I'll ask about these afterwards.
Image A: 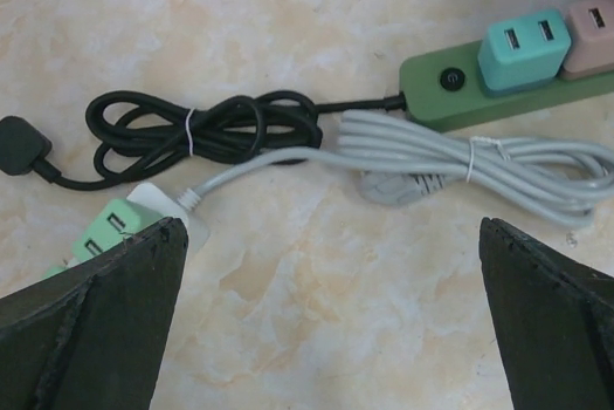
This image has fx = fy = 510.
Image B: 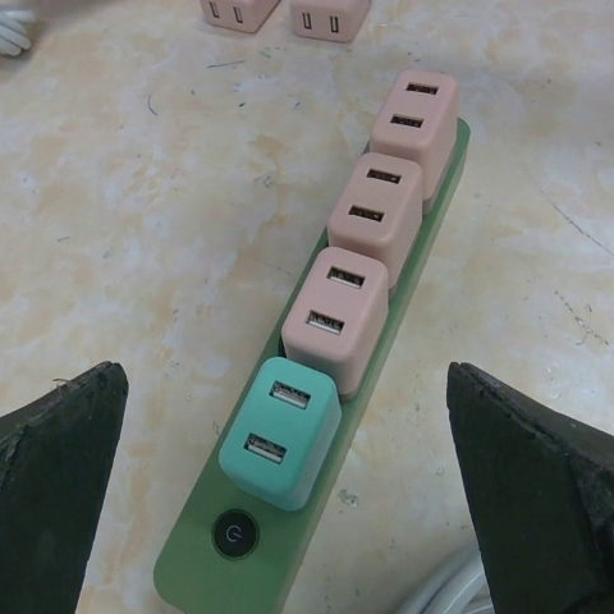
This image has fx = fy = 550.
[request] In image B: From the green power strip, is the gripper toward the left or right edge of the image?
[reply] right
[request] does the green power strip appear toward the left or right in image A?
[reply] right
